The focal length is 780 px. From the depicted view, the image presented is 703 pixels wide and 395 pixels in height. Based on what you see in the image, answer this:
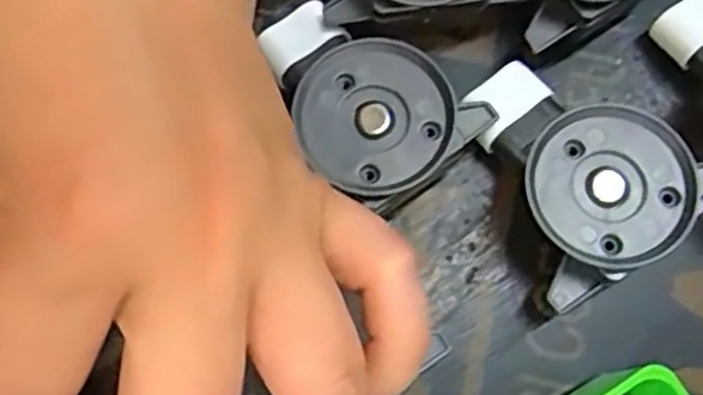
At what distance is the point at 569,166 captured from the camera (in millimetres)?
205

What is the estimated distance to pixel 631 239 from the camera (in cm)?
19.8

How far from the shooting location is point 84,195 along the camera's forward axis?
4.93 inches

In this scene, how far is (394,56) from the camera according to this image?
0.208 m

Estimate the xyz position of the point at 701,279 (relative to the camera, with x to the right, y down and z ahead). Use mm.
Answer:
(99, 23, 223)

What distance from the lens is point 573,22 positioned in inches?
8.60

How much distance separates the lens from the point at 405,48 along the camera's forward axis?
0.680 feet

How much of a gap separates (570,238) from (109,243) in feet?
0.395

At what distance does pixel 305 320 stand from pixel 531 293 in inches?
3.94

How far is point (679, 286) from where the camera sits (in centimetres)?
22.3

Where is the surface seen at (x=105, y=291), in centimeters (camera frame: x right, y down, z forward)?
(-4.1, 1.6, 13.0)

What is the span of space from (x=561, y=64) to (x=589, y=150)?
0.143ft

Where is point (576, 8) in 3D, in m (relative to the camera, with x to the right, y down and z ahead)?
(0.061, -0.052, 0.213)

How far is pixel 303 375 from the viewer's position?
0.142 metres

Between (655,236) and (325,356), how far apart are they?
10.0cm

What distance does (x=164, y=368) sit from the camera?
135 mm
